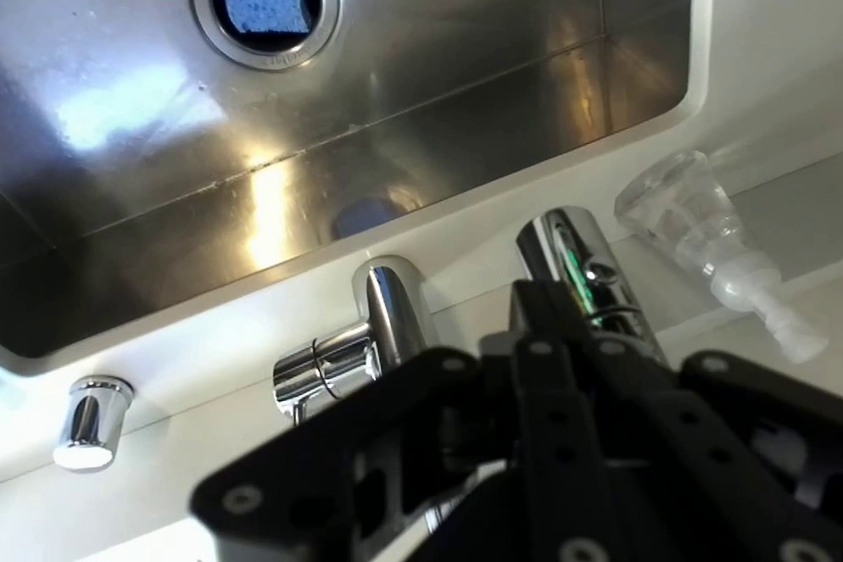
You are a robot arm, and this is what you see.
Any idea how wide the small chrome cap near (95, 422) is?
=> 0.041 m
